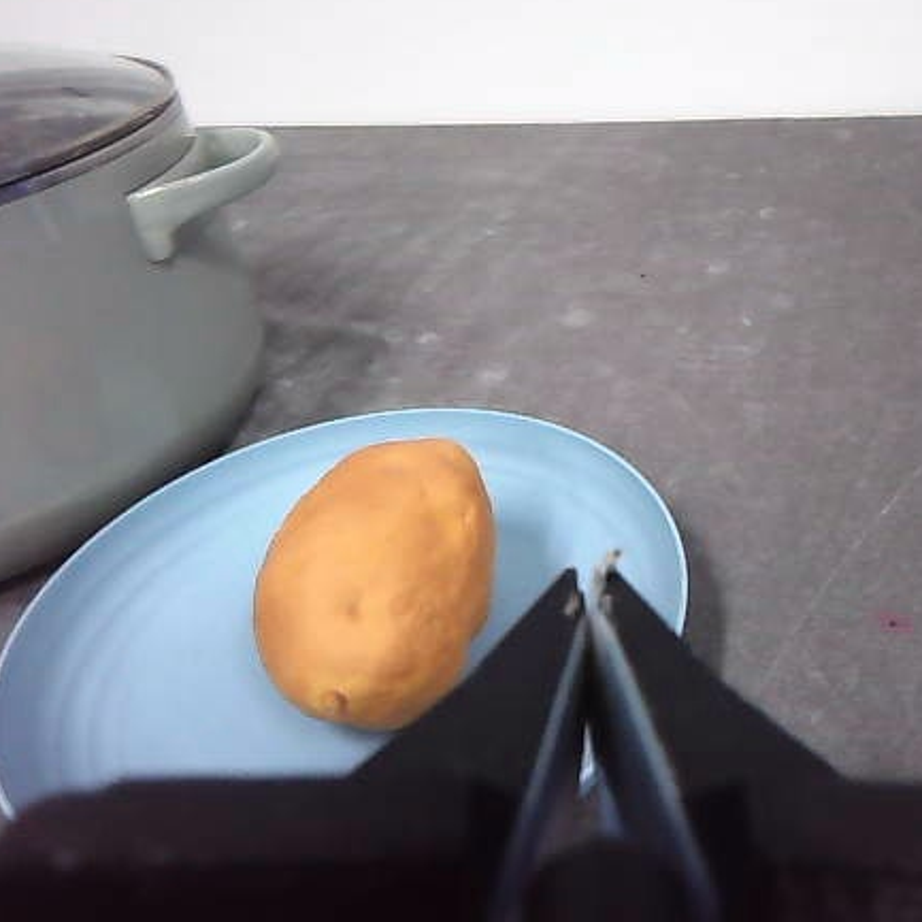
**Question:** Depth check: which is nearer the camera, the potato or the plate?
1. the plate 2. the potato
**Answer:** 2

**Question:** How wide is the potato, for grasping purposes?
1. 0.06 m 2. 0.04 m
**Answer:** 1

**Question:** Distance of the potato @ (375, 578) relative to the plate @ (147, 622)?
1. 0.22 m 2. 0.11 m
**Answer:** 2

